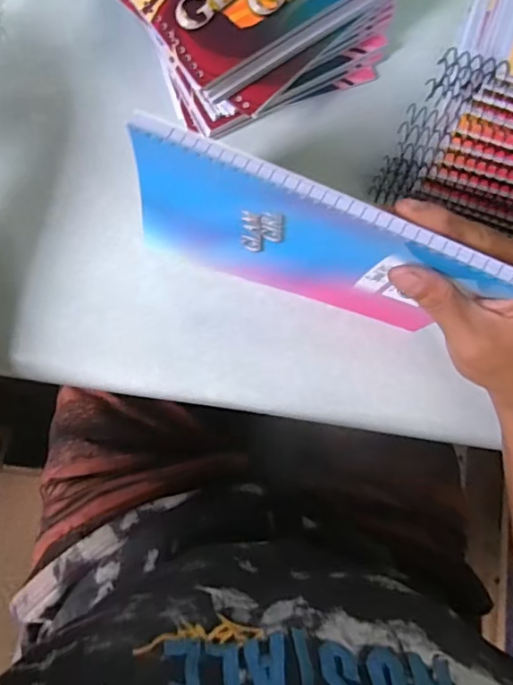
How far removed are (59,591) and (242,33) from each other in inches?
17.00

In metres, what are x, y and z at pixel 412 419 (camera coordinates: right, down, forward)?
(0.102, 0.049, 0.383)

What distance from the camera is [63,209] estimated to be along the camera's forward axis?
370 millimetres

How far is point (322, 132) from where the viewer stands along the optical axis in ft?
1.265

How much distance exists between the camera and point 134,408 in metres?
0.509

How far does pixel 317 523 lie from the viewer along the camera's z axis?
1.466ft

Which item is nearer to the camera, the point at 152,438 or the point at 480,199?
the point at 480,199

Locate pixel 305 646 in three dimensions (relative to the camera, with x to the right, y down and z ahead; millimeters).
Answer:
(20, 135, 269)

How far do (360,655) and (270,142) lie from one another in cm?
31.0

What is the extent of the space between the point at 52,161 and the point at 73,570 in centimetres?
32.2

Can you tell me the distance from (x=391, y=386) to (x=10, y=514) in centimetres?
39.7

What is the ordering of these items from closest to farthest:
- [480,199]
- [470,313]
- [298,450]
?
[470,313] → [480,199] → [298,450]

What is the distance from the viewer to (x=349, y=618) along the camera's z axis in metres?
0.304

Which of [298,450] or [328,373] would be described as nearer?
[328,373]

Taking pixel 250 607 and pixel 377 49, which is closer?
pixel 250 607

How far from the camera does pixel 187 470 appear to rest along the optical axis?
0.468 metres

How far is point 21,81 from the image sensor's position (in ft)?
1.215

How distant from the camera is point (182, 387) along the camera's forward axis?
0.370 m

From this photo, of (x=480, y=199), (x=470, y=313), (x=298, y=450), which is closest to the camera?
(x=470, y=313)

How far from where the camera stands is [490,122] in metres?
0.294

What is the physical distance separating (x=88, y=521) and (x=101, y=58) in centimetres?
37.6

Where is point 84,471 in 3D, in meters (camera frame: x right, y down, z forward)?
(-0.155, 0.113, 0.483)

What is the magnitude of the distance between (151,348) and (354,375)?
5.51 inches
